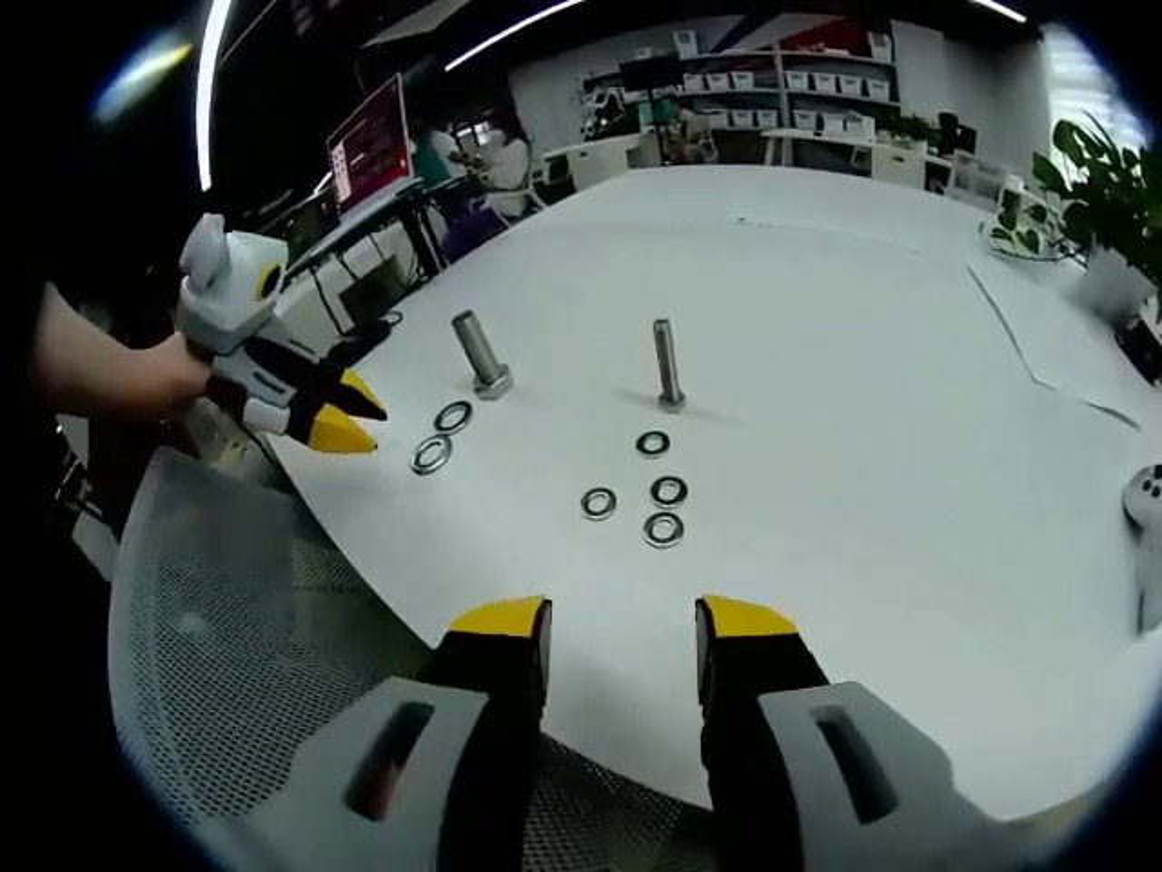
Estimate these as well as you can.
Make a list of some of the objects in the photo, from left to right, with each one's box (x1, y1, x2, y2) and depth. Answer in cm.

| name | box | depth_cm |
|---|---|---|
| metal washer | [434, 400, 474, 436] | 29.0 |
| silver metal bolt | [452, 311, 512, 400] | 28.4 |
| silver metal bolt | [654, 320, 686, 412] | 23.4 |

